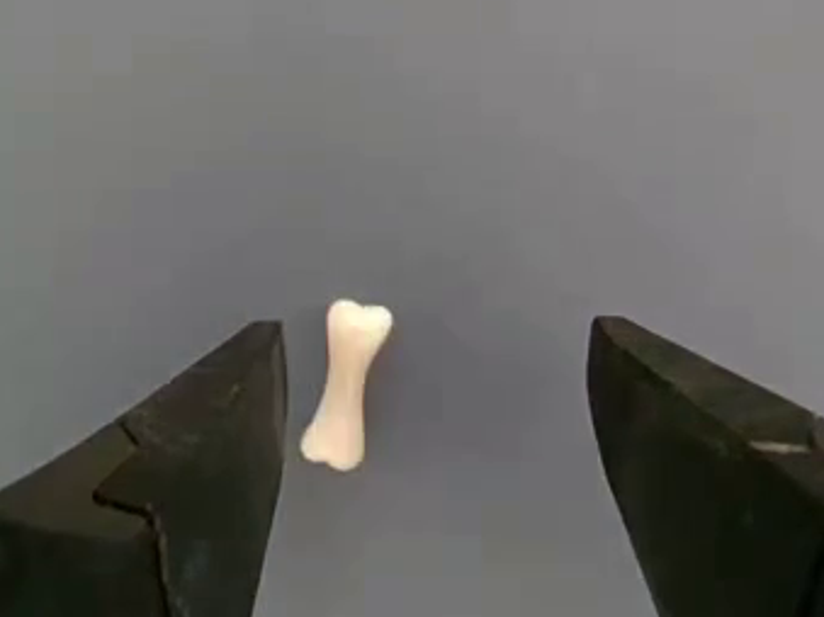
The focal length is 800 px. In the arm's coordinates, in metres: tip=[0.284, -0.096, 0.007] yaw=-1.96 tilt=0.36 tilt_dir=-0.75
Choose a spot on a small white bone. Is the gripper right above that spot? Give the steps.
Small white bone: at (343, 385)
Where the gripper would land: (414, 356)
Gap right in the picture ≈ -0.011 m
Gap up in the picture ≈ -0.003 m
Picture right, in the arm's axes = (cos(yaw), sin(yaw)) = (cos(-1.96), sin(-1.96)) = (-0.379, -0.925)
Picture up, in the arm's axes = (-sin(yaw), cos(yaw)) = (0.925, -0.379)
Move = gap right * picture right + gap up * picture up = -0.011 * (-0.379, -0.925) + (-0.003) * (0.925, -0.379) = (0.001, 0.011) m
Goal = tip + move = (0.284, -0.096) + (0.001, 0.011) = (0.285, -0.085) m
Length of the move = sqrt(0.001^2 + 0.011^2) = 0.011 m
Lined up (within 0.02 m)? 0.011 < 0.02, so yes
